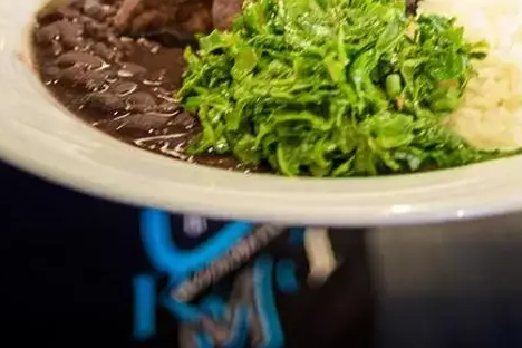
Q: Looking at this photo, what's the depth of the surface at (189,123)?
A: 74.4 centimetres
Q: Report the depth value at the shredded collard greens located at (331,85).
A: 73.2 centimetres
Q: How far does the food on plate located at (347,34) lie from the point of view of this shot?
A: 75.1 centimetres
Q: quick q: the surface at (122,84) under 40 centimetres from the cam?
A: no
